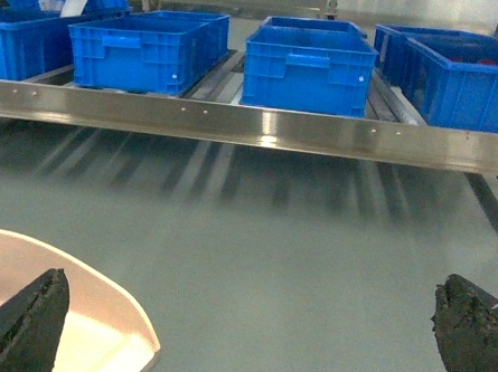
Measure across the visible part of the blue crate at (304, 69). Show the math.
Real size ~ 31.0 cm
Edge pixels: (246, 63), (371, 77)
Size in the image = sqrt((371 - 246)**2 + (77 - 63)**2) = 126 px
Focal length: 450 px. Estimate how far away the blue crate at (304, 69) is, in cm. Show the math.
Depth = focal length * real size / size in the image = 450 * 31.0 / 126 = 110.7 cm
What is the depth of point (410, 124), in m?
1.08
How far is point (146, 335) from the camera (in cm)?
27.0
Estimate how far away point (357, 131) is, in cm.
110.2
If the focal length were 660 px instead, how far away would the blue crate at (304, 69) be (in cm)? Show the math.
Depth = focal length * real size / size in the image = 660 * 31.0 / 126 = 162.4 cm
